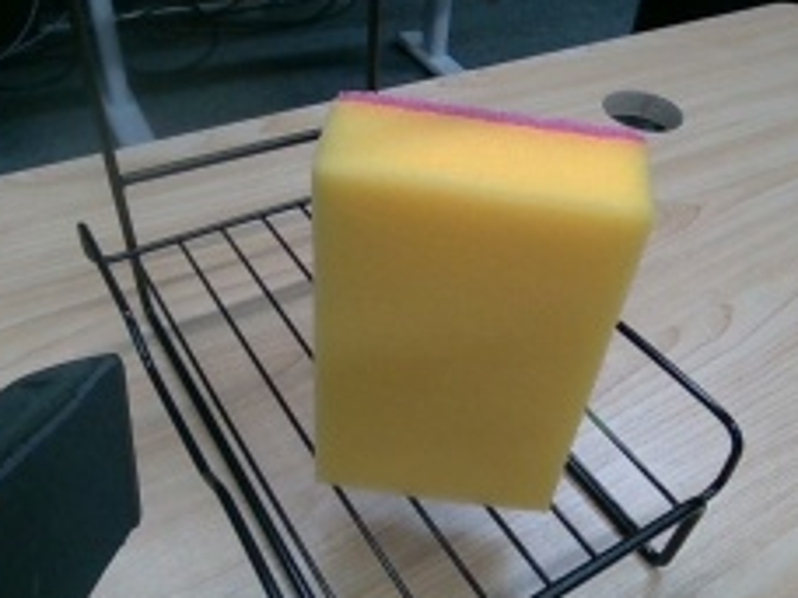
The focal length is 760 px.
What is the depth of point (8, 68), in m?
1.693
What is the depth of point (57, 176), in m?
0.377
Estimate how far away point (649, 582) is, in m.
0.250
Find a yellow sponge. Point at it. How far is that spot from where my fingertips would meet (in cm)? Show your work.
Where the fingertips would meet: pixel (474, 393), depth ≈ 11.4 cm
Yellow sponge: pixel (484, 208), depth ≈ 15.0 cm
Forward = object depth − fingertip depth = 15.0 − 11.4 = 3.6 cm
Right of the fingertips ≈ 0.5 cm
Down from the fingertips ≈ -3.4 cm
Total distance = √(forward² + right² + down²) = √(3.6² + 0.5² + (-3.4)²) = 5.0 cm
